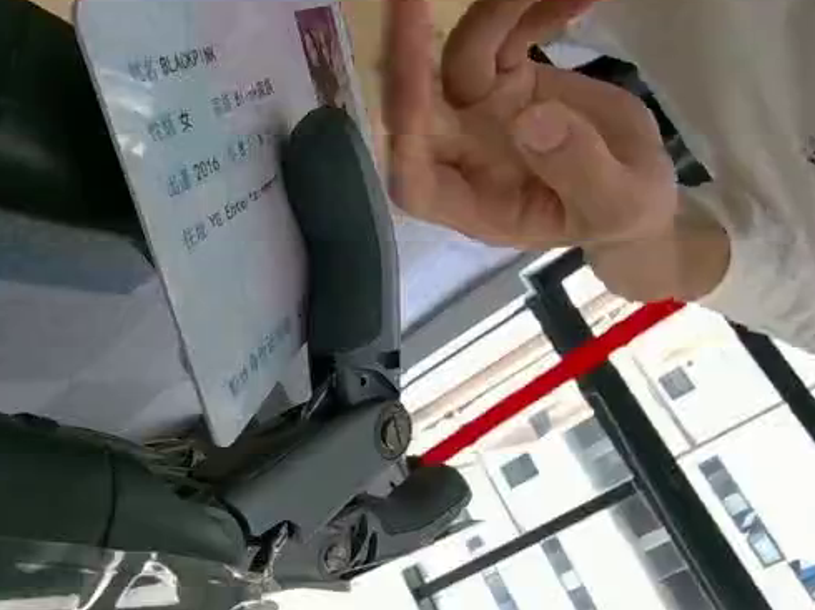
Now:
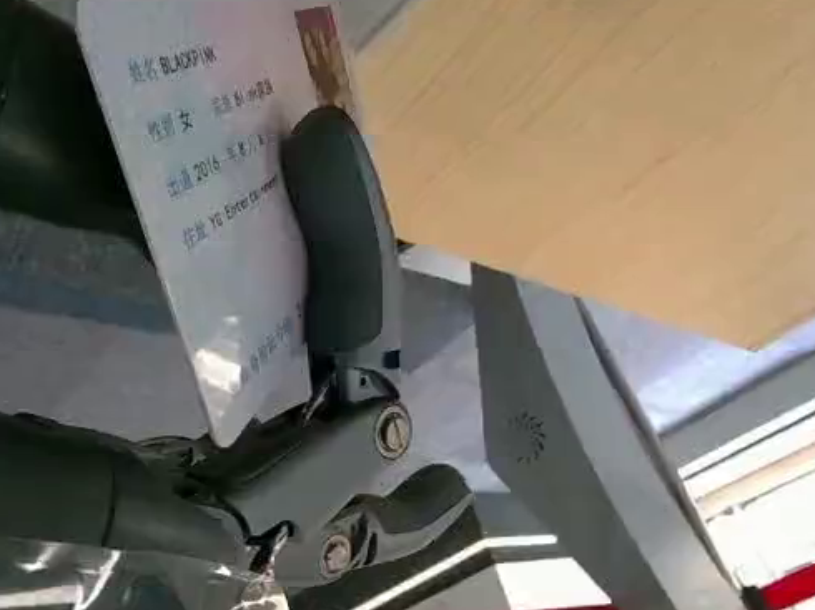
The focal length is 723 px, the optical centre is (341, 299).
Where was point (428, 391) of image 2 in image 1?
[155, 317]
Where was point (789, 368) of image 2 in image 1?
[485, 285]
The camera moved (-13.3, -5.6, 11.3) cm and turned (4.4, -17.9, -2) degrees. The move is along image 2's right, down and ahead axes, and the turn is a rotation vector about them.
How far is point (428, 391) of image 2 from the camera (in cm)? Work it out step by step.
In image 1: (155, 317)
Lens distortion: small
With the camera's turn undone = (155, 317) rotated by (-4.4, 17.9, 2) degrees = (383, 369)
Shift in x = 383 - 428 = -45 px
Pixels from centre = 383 - 341 = 42 px
Depth = (focal length * move right - pixels from centre * move ahead) / shift = (723 * (-13.3) - 42 * 11.3) / (-45) = (-9615.9 - 474.6) / (-45) = -10090.5 / (-45) = 224.2 cm
